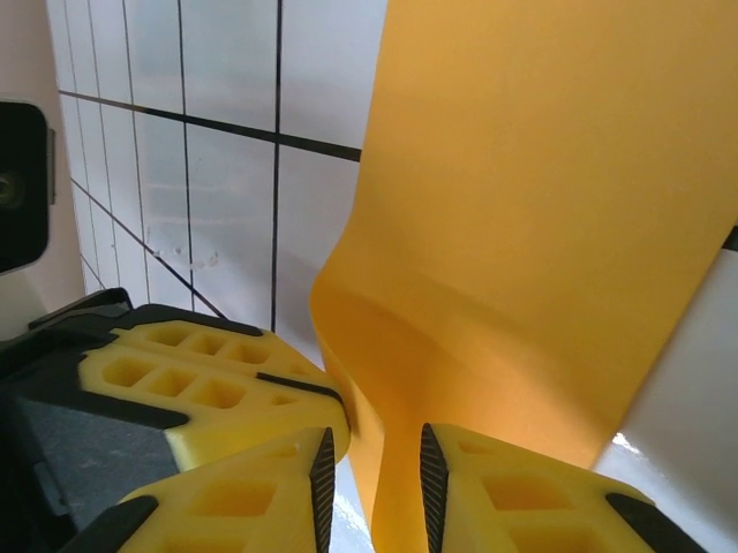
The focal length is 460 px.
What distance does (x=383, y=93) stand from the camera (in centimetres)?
12.9

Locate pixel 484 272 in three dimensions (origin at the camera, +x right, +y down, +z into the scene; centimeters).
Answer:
(2.9, -0.2, 11.3)

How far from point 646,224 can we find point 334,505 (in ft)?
0.533

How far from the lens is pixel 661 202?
0.266 ft

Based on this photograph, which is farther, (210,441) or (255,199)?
(255,199)

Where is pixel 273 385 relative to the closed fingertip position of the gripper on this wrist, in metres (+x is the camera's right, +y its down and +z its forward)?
(-0.026, -0.009, 0.020)

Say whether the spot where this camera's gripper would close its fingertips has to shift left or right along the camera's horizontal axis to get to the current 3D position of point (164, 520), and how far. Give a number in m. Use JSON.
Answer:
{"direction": "left", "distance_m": 0.029}

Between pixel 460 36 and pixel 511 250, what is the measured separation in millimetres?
52

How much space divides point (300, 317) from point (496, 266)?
98 mm

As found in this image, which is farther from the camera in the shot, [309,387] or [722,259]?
[309,387]

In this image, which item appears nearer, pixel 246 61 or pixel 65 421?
pixel 65 421

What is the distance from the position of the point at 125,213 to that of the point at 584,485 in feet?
1.332

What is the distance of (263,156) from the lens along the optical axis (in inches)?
7.38

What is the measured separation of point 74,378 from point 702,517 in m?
0.133

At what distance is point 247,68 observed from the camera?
18.5cm

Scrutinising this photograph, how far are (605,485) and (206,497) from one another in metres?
0.057

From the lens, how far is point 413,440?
13.9cm

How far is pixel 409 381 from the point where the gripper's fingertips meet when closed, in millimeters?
47

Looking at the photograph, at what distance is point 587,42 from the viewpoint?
86 millimetres

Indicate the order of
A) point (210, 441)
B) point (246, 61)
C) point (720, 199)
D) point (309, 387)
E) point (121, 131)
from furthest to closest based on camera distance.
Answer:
1. point (121, 131)
2. point (246, 61)
3. point (309, 387)
4. point (210, 441)
5. point (720, 199)

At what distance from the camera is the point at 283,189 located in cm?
18.0

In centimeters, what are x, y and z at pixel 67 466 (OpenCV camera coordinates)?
(-6.6, 4.1, 9.9)

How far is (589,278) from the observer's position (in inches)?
3.67

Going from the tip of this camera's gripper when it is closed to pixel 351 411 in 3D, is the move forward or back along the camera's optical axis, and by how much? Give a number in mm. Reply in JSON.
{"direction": "forward", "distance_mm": 35}

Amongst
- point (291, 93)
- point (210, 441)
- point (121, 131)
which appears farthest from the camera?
point (121, 131)

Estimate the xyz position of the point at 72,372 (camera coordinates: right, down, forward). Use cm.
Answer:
(-6.9, 2.1, 10.5)

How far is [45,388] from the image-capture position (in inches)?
3.89
